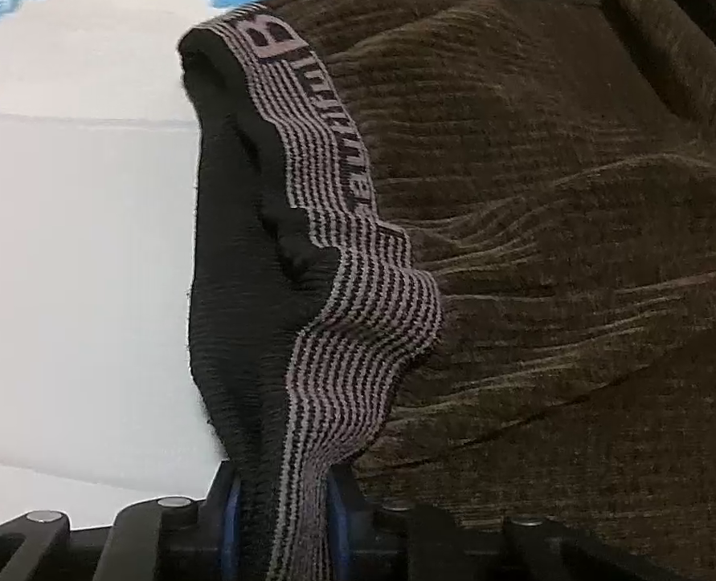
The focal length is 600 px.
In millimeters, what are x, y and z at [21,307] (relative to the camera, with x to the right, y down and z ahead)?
(-132, 5, 210)

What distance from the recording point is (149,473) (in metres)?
0.192

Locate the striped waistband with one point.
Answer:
(350, 310)

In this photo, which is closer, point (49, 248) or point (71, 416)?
point (71, 416)

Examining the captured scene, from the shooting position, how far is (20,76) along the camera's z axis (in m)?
0.261

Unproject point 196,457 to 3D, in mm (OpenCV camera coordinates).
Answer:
(-56, 58, 197)

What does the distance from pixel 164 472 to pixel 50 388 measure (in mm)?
55

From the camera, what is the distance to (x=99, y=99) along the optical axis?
0.851 ft

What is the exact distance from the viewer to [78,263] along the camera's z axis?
22.2cm

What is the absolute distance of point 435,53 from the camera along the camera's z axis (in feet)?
0.758

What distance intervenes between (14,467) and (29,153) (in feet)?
0.471

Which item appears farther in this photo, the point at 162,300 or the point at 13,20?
the point at 13,20

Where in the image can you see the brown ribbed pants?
(624, 245)

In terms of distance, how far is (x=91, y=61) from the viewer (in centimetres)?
26.9

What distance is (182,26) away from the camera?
0.286m

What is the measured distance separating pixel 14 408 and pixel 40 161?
4.53 inches

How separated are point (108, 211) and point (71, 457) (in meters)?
0.103

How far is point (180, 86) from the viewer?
26.7 cm
